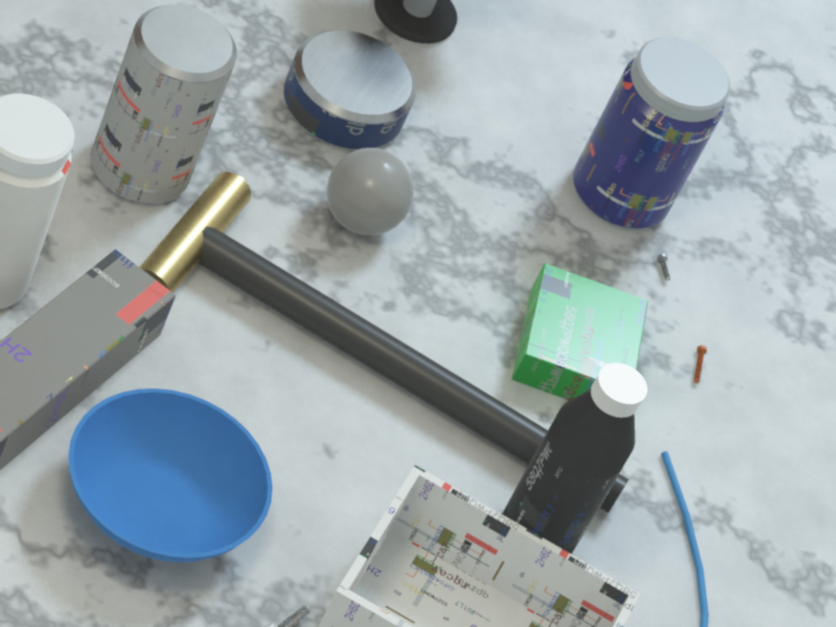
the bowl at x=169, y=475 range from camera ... 6.2 ft
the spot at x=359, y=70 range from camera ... 7.0 ft
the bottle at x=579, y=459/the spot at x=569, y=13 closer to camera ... The bottle at x=579, y=459
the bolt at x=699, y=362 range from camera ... 6.9 ft
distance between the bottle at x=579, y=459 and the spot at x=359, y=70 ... 1.2 ft
